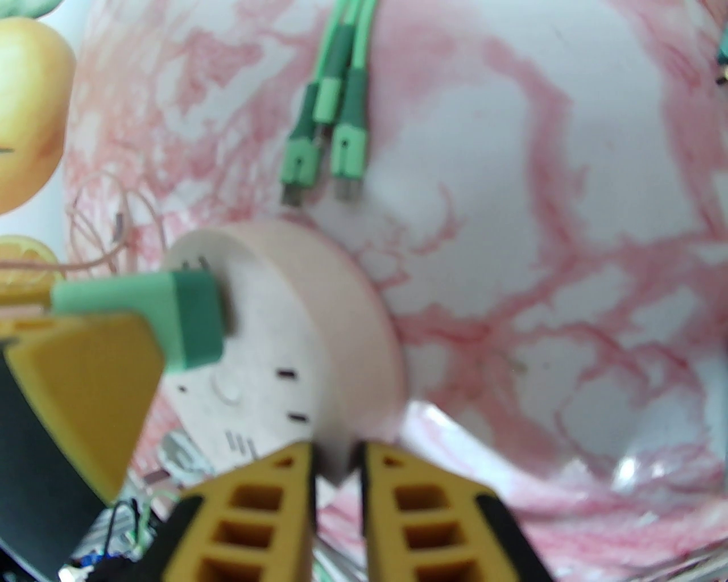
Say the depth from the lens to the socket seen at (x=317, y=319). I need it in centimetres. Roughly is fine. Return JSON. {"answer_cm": 9}
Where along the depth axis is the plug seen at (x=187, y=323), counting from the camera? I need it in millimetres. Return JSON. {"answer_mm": 88}
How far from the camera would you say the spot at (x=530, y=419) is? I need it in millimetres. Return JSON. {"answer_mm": 84}
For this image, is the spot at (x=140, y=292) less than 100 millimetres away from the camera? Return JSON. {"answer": true}
